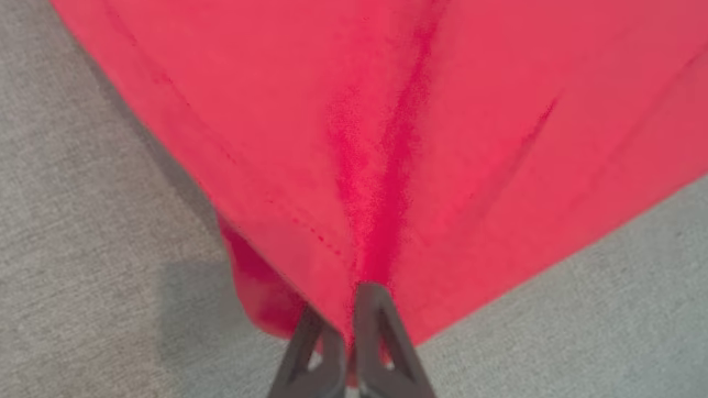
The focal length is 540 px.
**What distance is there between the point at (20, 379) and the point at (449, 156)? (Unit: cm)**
Approx. 15.2cm.

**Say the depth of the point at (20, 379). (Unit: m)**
Approx. 0.155m.

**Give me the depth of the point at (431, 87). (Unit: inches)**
Approx. 7.7in.

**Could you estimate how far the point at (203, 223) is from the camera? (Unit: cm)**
Approx. 17.8cm.

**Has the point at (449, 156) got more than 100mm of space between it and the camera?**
Yep.

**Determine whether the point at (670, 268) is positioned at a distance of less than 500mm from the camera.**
Yep.

